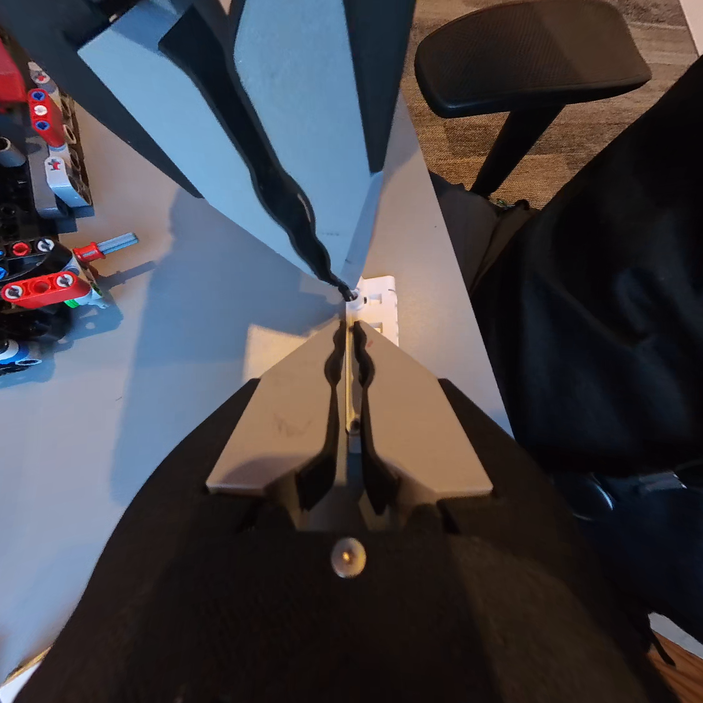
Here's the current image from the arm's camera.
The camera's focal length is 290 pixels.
<question>How long would a straight line from the table at pixel (159, 380) to the white lego panel at pixel (380, 308) be (centimeters)?</question>
<answer>11.1 centimetres</answer>
<question>How long would a straight line from the spot at (2, 475) to the spot at (260, 429) be (centimeters)?</question>
<answer>12.3 centimetres</answer>
<question>How long would a straight line from the spot at (148, 62) to the spot at (234, 341) be (centimeters)?</question>
<answer>9.9 centimetres</answer>
<question>How long would a straight line from the spot at (363, 305) to the spot at (463, 489) be (centimeters)?</question>
<answer>10.8 centimetres</answer>
<question>Tell me the distance from the camera to the spot at (2, 475). Use centimeters.</question>
<answer>11.6 centimetres</answer>
<question>distance camera the white lego panel at pixel (380, 308)
Use centimeters.</question>
<answer>15.7 centimetres</answer>
<question>I want to know how far the spot at (131, 136) is from the camera. Use centimeters.</question>
<answer>8.3 centimetres</answer>
